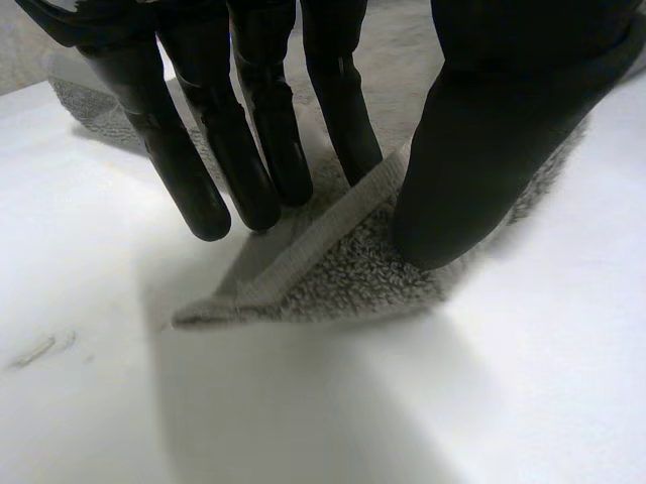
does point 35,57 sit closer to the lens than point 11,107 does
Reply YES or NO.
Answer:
NO
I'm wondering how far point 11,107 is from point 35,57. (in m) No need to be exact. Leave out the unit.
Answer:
0.12
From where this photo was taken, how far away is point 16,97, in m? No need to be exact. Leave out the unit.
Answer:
0.52
